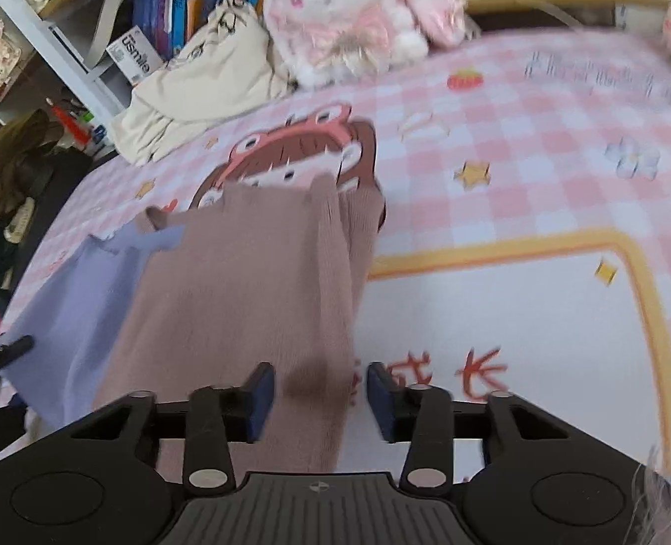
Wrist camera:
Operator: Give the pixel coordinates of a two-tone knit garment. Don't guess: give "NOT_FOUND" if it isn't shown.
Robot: [230, 289]
